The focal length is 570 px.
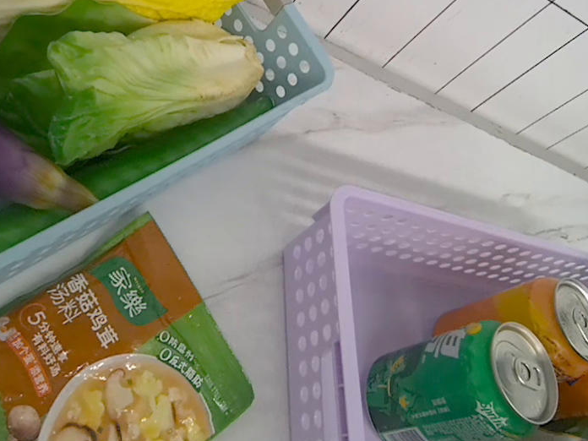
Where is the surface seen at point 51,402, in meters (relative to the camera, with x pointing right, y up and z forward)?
(-0.126, -0.087, 0.295)

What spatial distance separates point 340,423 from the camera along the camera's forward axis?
320 millimetres

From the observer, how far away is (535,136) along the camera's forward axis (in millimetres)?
706

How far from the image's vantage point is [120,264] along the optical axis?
1.116ft

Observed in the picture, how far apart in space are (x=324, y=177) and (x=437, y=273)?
0.12 m

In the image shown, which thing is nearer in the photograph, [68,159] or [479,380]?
[68,159]

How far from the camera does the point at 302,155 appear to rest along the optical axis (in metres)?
0.47

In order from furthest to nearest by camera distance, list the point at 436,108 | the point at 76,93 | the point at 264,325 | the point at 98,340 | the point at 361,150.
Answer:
the point at 436,108 → the point at 361,150 → the point at 264,325 → the point at 98,340 → the point at 76,93

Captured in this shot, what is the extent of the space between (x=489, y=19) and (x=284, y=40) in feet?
0.82

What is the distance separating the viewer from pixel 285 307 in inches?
16.06

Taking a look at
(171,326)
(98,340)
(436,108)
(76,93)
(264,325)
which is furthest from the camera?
(436,108)

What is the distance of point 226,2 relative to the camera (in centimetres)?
37.6

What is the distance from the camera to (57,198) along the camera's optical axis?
0.28 meters

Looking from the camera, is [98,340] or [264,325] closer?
[98,340]

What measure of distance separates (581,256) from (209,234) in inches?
12.03

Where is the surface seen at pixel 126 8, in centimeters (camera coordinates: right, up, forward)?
(-10.4, 12.4, 33.5)

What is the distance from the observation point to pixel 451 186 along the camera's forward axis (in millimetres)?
577

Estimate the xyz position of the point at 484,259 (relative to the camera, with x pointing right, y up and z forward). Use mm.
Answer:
(153, -27, 481)

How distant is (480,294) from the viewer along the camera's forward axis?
0.53m

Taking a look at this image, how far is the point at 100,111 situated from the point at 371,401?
0.26 meters

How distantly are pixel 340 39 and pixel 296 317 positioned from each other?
29.5 centimetres

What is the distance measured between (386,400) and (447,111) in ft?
1.22

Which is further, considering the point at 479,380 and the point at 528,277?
the point at 528,277
